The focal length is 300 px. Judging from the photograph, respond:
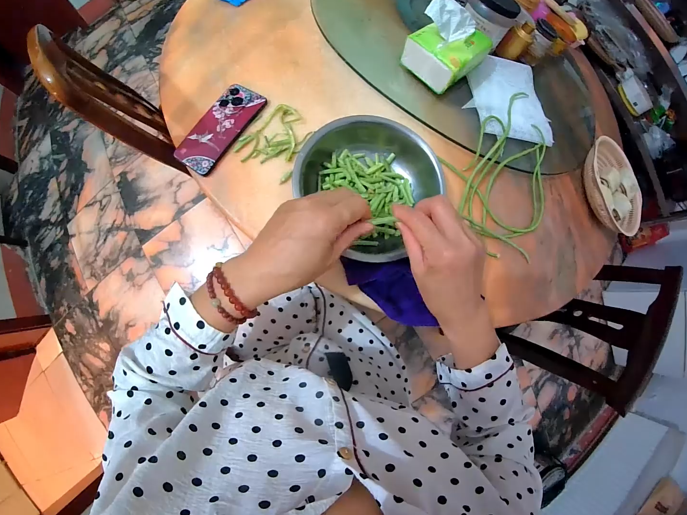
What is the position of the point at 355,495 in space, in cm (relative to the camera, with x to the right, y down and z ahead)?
(1.4, 18.4, 17.4)

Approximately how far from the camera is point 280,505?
6.06 inches

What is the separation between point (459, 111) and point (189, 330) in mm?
526

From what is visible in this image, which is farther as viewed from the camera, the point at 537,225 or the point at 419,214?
the point at 537,225

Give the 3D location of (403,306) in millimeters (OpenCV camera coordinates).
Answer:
(85, 69, 408)

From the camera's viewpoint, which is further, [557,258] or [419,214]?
[557,258]

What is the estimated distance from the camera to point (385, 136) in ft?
1.499

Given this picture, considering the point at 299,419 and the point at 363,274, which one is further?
the point at 363,274

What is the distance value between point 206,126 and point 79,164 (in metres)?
1.353

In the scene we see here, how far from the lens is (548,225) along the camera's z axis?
472 mm

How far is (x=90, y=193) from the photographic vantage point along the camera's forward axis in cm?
102.3

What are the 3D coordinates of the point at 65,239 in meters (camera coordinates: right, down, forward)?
(-1.383, -0.107, 0.980)

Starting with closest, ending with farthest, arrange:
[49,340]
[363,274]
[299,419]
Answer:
[299,419] → [363,274] → [49,340]

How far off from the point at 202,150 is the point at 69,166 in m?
1.417

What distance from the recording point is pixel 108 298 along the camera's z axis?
3.299 feet

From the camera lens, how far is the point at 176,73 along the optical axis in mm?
394

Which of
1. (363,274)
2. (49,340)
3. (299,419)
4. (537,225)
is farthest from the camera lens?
(49,340)

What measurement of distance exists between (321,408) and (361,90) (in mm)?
475

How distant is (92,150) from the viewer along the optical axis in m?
1.046

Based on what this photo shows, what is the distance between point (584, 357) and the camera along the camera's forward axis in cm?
127.0

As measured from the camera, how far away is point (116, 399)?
217 millimetres

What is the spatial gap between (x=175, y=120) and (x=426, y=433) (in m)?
0.585

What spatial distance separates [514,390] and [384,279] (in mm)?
233
